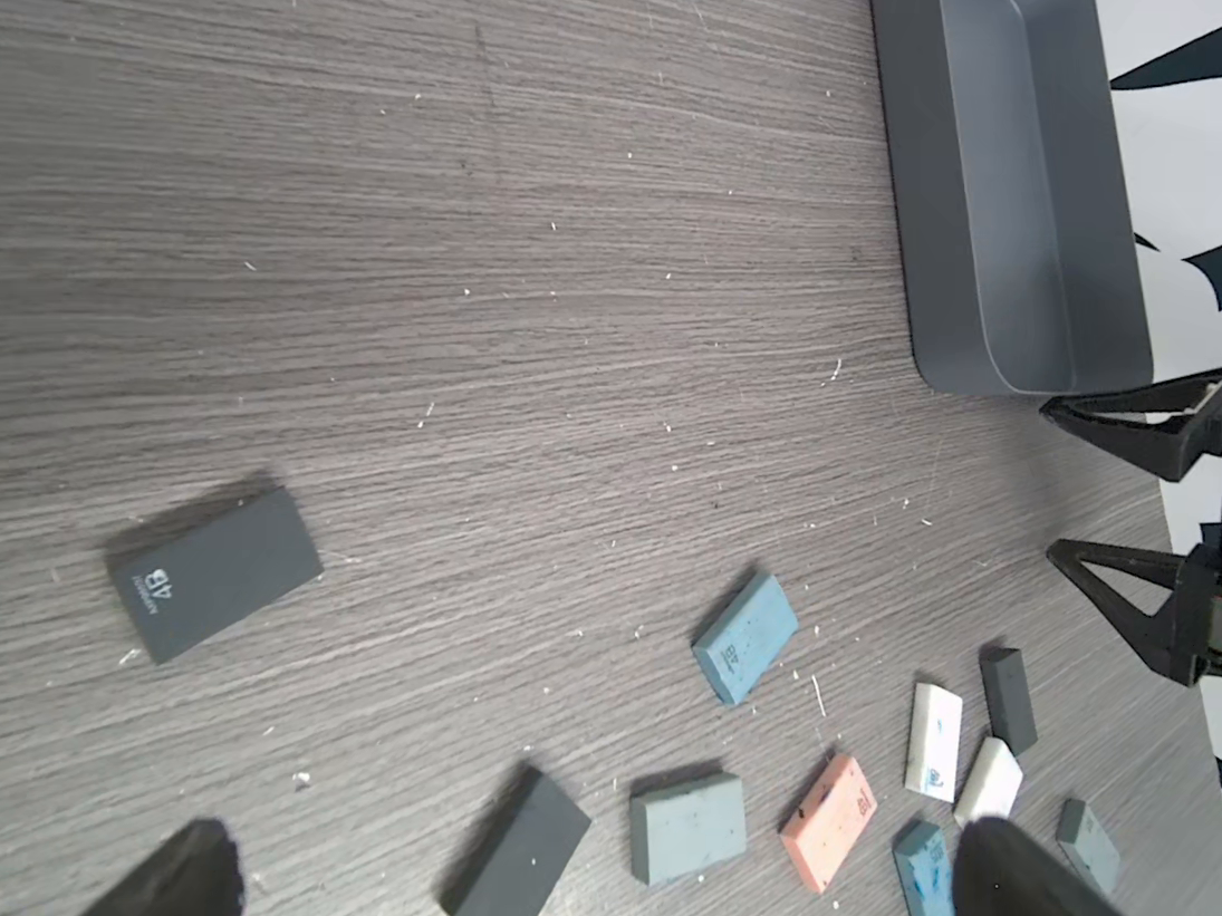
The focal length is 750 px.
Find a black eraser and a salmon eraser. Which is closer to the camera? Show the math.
Black eraser: at (209, 577), depth ~ 19.0 cm
Salmon eraser: at (826, 823), depth ~ 29.7 cm
Depths: 19.0 < 29.7
Closer: black eraser
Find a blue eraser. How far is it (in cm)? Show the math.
Location: (759, 624)
Edges: (711, 682), (783, 594)
Apparent size = sqrt((783 - 711)**2 + (682 - 594)**2) = 114 px
Physical size ~ 4.6 cm
Depth = focal length * physical size / apparent size = 750 * 4.6 / 114 = 30.3 cm
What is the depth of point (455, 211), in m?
0.25
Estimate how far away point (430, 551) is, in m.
0.23
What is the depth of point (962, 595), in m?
0.39
